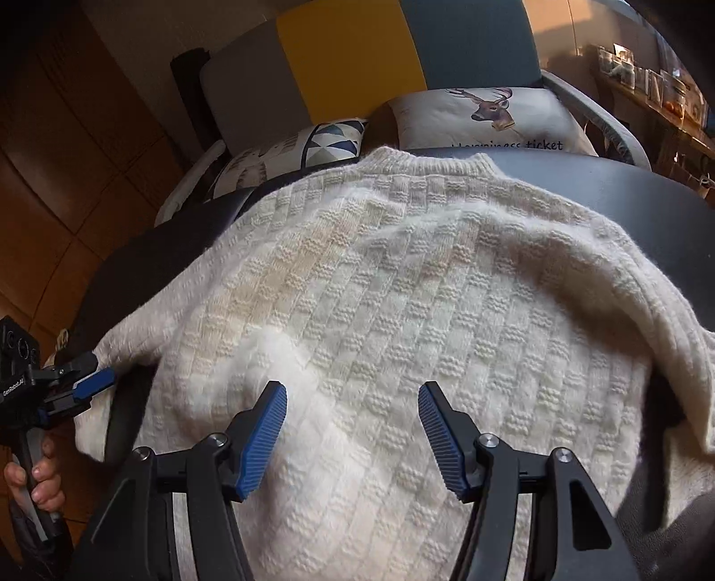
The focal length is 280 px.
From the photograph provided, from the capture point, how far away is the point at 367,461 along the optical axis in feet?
0.51

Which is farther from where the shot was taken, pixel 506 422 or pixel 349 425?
pixel 349 425

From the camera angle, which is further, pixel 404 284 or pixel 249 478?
pixel 404 284

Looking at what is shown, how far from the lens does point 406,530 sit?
0.408ft

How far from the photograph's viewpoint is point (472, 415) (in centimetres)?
15.0

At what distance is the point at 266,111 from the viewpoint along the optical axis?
712 mm

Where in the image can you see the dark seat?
(626, 196)

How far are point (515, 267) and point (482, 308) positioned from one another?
47 millimetres

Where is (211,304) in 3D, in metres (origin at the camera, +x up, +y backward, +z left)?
(0.008, -0.234, 0.131)

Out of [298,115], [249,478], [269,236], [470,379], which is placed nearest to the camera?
[249,478]

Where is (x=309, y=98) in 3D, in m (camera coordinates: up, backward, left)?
(0.664, -0.658, 0.132)

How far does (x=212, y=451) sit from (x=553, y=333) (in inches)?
8.05

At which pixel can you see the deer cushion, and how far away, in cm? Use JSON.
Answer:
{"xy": [483, 119], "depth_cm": 45.1}

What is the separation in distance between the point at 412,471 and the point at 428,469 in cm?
1.0

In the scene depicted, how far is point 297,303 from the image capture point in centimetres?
23.3

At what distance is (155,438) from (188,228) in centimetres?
38.9

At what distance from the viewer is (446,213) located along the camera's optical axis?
0.23 meters

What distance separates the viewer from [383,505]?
5.36 inches

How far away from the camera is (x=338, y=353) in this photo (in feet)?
0.66

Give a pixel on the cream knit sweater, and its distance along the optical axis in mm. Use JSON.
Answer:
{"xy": [393, 304], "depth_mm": 208}
